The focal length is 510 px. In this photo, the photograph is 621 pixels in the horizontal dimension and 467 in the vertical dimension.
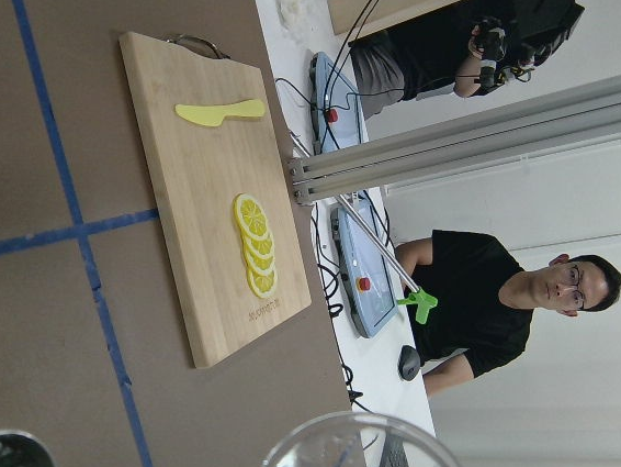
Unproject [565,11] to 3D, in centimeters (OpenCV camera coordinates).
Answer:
(54.9, -47.7, 109.6)

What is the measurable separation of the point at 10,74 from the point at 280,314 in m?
0.38

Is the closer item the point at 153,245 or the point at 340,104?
the point at 153,245

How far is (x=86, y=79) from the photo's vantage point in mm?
445

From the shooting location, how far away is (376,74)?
150.3 centimetres

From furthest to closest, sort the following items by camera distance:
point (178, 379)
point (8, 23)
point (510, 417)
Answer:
1. point (510, 417)
2. point (178, 379)
3. point (8, 23)

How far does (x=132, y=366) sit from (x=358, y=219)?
29.07 inches

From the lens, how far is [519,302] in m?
1.69

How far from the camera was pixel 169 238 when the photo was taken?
493 millimetres

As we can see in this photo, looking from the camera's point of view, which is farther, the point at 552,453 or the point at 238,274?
the point at 552,453

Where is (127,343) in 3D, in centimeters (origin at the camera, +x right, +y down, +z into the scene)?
(-15.7, 9.5, 43.6)

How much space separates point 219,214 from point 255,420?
0.777 ft

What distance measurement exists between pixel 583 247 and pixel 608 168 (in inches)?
14.69

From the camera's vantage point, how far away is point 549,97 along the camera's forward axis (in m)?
0.59

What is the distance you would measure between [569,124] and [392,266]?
2.488 feet

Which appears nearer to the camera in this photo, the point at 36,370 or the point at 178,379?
the point at 36,370

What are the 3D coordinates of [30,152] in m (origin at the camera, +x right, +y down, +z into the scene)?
(-0.213, -0.062, 0.386)

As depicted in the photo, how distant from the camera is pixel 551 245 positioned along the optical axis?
241.1 centimetres

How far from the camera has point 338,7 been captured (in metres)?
1.30

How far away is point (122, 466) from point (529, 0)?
1186mm

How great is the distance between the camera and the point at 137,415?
1.413 ft

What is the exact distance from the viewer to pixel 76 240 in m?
0.41

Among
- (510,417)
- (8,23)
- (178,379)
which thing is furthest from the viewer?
(510,417)
